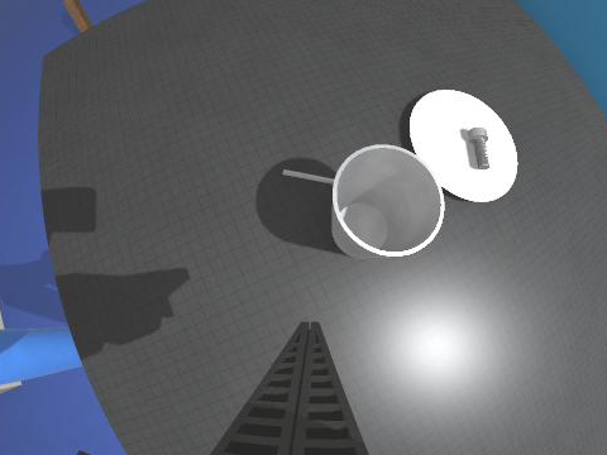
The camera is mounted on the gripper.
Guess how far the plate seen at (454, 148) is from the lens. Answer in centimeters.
About 34.7 centimeters.
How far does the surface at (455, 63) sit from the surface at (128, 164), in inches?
The distance is about 18.3 inches.
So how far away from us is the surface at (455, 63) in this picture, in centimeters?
Estimated at 38.9 centimeters.
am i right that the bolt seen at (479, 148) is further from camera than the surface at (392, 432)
Yes
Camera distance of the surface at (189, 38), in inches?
Depth: 14.8 inches.
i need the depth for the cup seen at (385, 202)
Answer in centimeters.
Estimated at 30.5 centimeters.
